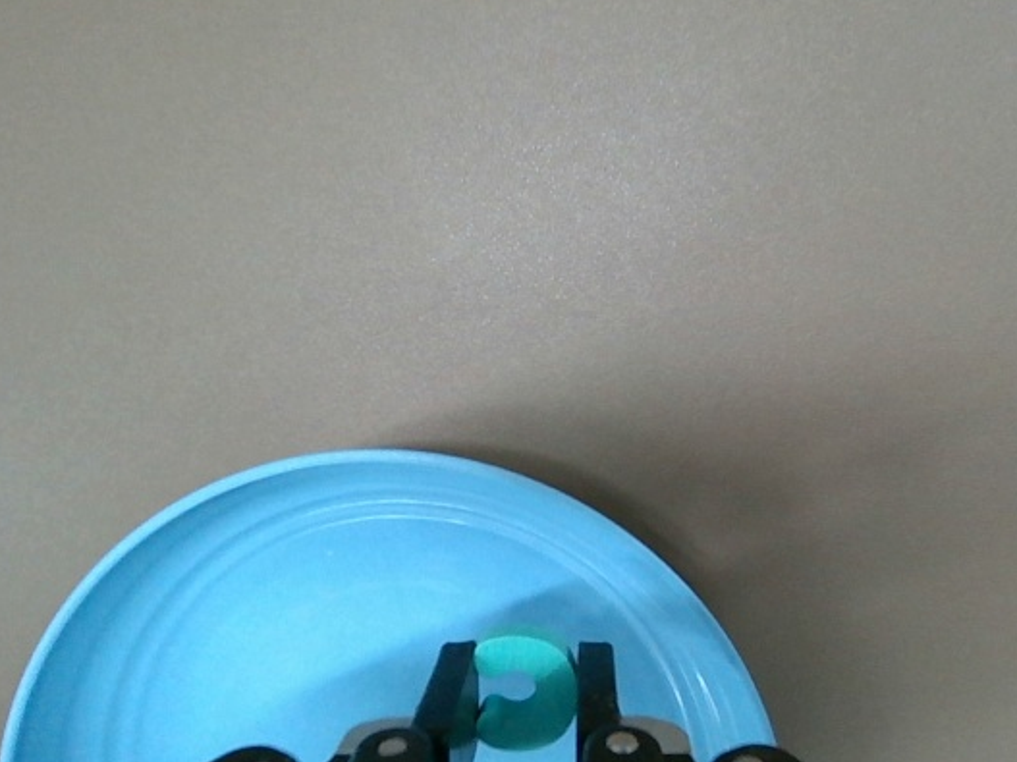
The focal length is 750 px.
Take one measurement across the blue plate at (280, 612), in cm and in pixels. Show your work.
True size ≈ 15.6 cm
Edge pixels: (24, 677), (684, 584)
Apparent size = sqrt((684 - 24)^2 + (677 - 584)^2) = 667 px
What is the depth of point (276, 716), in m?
0.203
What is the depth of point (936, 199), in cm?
19.1
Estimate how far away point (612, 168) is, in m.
0.192
